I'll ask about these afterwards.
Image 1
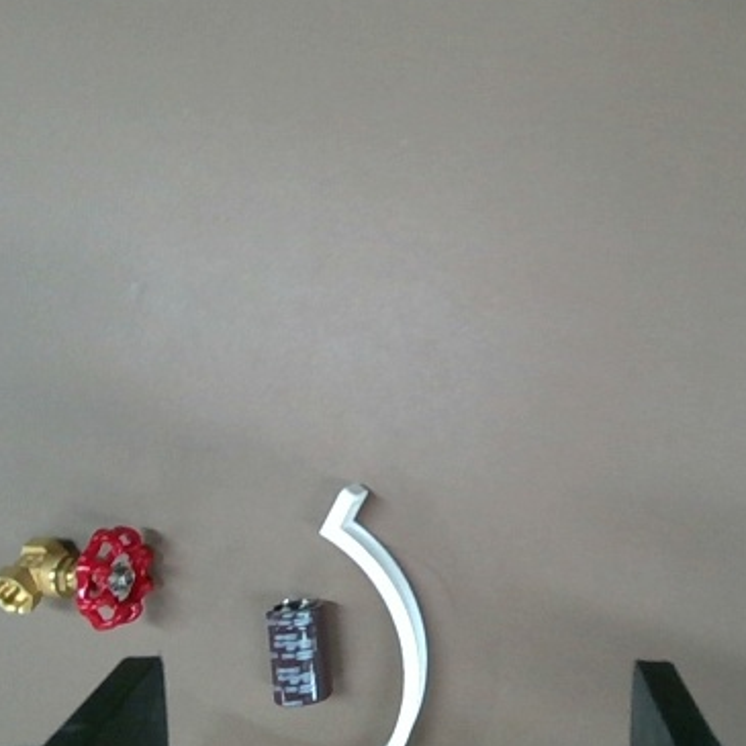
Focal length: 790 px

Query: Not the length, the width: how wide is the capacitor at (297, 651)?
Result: roughly 2.9 cm
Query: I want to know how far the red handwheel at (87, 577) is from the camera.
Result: roughly 38.3 cm
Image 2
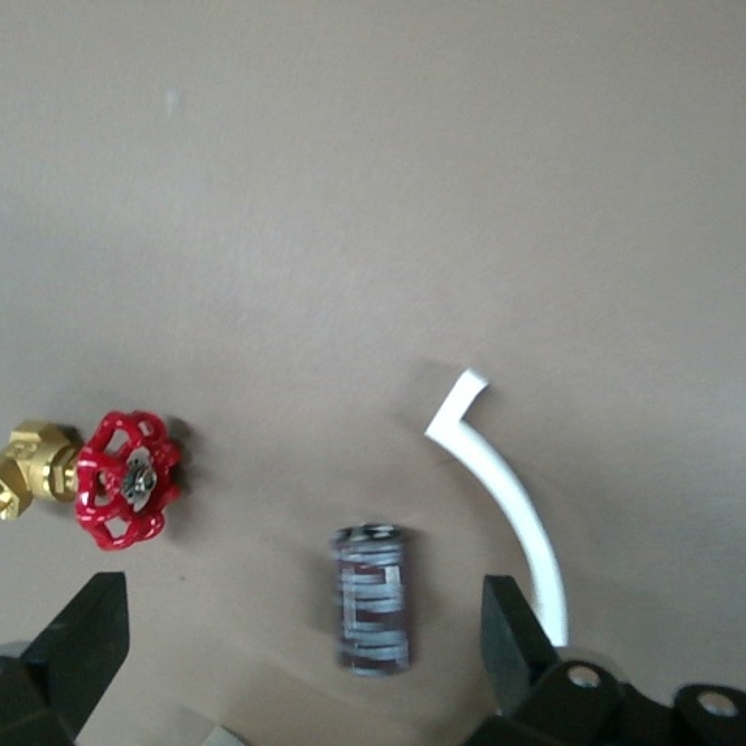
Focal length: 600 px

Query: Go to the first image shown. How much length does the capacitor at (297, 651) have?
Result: roughly 5.1 cm
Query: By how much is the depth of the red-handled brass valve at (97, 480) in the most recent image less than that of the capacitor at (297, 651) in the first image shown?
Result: 18.3 cm
